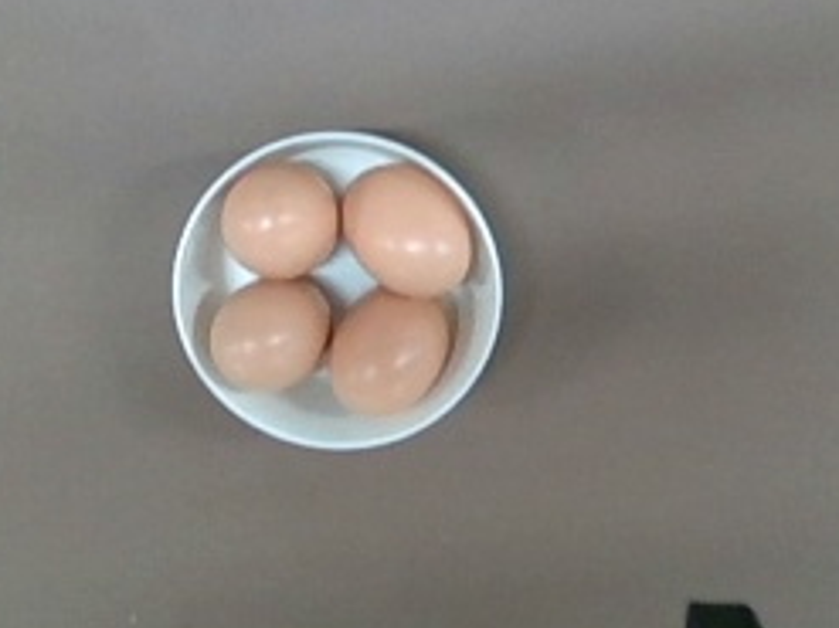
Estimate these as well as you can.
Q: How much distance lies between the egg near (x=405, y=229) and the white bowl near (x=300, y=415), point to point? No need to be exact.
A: 8 centimetres
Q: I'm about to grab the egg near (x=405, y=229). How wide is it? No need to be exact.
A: 5 centimetres
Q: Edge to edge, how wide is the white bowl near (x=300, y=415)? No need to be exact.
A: 12 centimetres
